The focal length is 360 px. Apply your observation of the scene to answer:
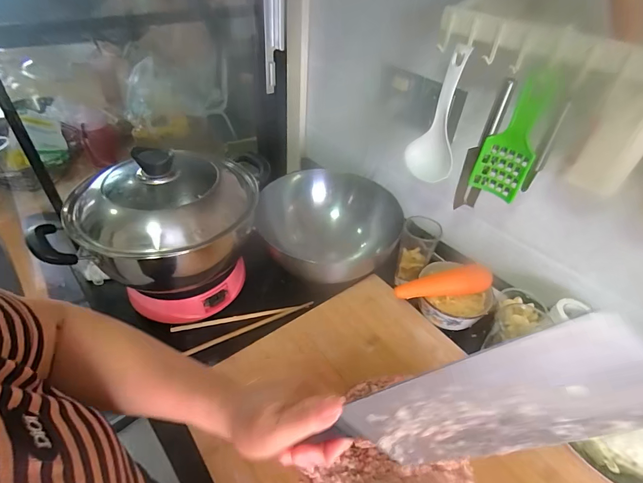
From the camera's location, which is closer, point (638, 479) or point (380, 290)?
point (638, 479)

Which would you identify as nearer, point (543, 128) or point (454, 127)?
point (543, 128)

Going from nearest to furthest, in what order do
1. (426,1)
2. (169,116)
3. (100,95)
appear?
(426,1) → (169,116) → (100,95)

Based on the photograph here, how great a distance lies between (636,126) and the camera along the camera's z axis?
384 millimetres

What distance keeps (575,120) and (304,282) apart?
56.9cm

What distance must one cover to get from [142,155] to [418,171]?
1.329 ft

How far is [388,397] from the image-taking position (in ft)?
0.74

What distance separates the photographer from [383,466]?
436 mm

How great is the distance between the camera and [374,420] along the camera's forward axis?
0.24 metres

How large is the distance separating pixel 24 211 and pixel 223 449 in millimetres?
781

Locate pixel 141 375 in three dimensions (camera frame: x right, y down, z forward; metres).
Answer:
(-0.150, 0.111, 0.300)

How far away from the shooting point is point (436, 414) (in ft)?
0.72

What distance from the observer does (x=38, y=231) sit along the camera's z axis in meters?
0.48

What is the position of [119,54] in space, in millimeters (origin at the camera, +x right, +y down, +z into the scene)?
(-909, -839, 1628)

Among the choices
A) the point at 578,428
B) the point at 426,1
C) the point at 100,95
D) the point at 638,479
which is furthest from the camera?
the point at 100,95

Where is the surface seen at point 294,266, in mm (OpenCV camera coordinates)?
(-44, 40, 587)

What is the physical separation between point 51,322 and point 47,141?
85.7 cm

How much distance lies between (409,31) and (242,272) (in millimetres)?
540

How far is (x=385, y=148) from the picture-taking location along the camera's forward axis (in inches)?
28.03

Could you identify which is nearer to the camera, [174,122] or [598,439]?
[598,439]

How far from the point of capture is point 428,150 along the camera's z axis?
0.55 m

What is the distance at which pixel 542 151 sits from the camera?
0.45 meters

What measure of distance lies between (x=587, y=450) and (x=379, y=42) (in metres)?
0.74
